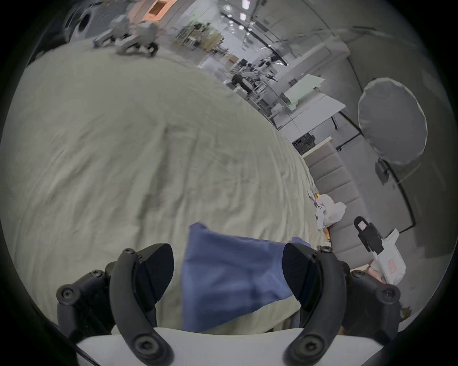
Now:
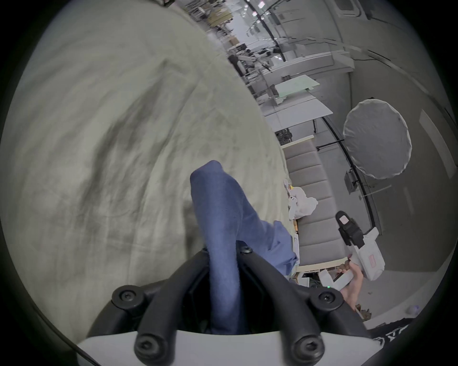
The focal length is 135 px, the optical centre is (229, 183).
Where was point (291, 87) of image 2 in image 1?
[300, 90]
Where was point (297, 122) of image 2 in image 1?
[316, 124]
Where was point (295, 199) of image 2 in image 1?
[322, 208]
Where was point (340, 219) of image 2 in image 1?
[359, 225]
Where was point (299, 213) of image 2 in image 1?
[328, 220]
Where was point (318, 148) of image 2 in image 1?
[339, 148]
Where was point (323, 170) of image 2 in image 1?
[347, 170]
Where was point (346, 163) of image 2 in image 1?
[373, 153]
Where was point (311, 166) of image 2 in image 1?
[335, 169]
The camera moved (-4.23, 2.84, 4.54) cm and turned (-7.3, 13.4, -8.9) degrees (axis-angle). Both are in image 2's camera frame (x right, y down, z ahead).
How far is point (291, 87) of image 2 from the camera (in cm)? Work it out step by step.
In image 1: (300, 90)
Lens distortion: too large to triangulate
Depth by eye ≈ 300.1 cm
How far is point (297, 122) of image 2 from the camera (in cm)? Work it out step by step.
In image 1: (316, 124)
Lens distortion: too large to triangulate
Depth by eye ≈ 245.5 cm
